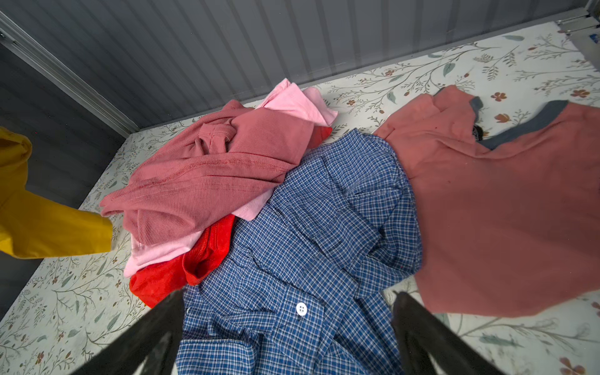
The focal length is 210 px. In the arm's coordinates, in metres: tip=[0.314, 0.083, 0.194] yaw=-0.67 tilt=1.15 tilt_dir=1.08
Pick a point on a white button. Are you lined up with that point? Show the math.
White button: at (302, 308)
Where the gripper would land if lowered vertically: (347, 330)
Gap right in the picture ≈ -0.044 m
Gap up in the picture ≈ 0.020 m
Picture right, in the arm's axes = (cos(yaw), sin(yaw)) = (cos(-0.67), sin(-0.67)) = (0.784, -0.621)
Picture up, in the arm's axes = (-sin(yaw), cos(yaw)) = (0.621, 0.784)
Move = gap right × picture right + gap up × picture up = -0.044 × (0.784, -0.621) + 0.020 × (0.621, 0.784) = (-0.022, 0.043) m
New position = tip + move = (0.314, 0.083) + (-0.022, 0.043) = (0.292, 0.126) m
Distance to move = √((-0.022)² + 0.043²) = 0.048 m
Lined up (within 0.02 m)? 0.048 ≥ 0.02, so no
